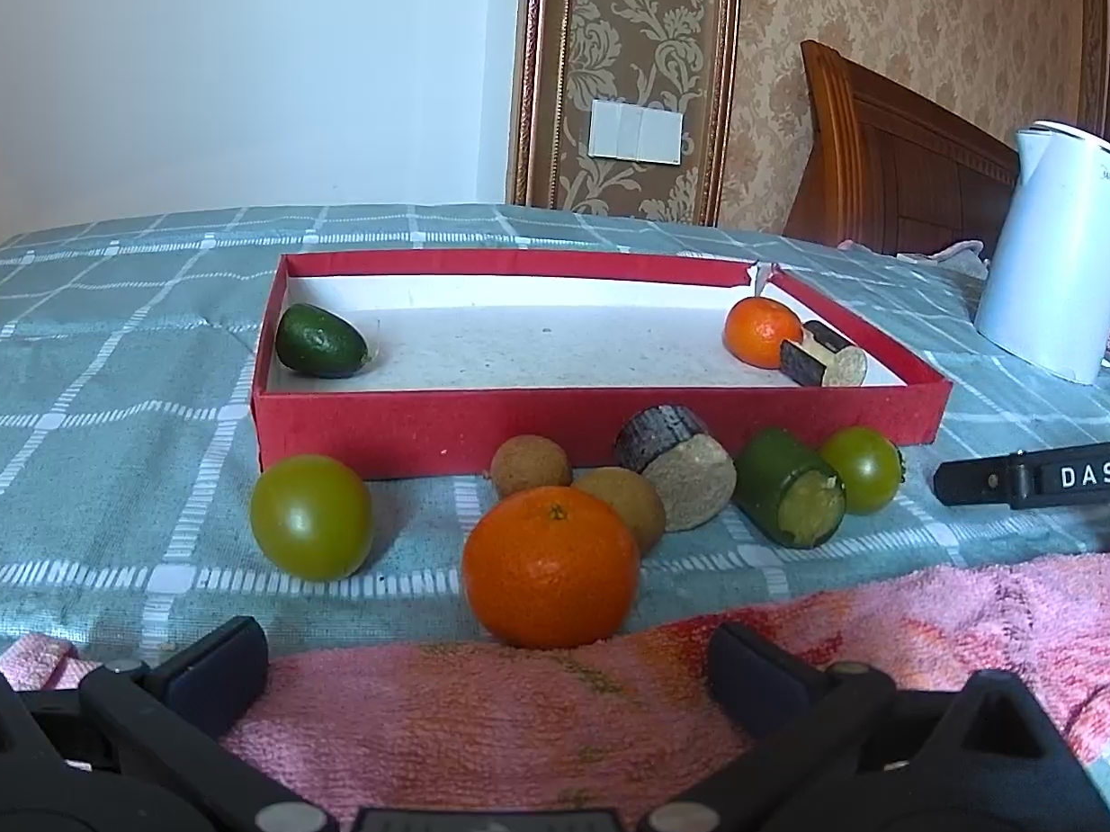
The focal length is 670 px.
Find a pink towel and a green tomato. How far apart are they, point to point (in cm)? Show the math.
Pink towel: pixel (408, 726), depth: about 12.2 cm
Green tomato: pixel (308, 502), depth: about 16.8 cm
Gap in the image plane: about 5.1 cm
Depth gap = 16.8 - 12.2 = 4.6 cm
Distance = sqrt(gap in the image plane^2 + depth gap^2) = sqrt(5.1^2 + 4.6^2) = 6.9 cm
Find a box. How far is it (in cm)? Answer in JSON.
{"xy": [488, 344], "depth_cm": 33.7}
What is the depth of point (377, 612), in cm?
17.5
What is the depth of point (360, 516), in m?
0.17
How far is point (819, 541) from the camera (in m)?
0.21
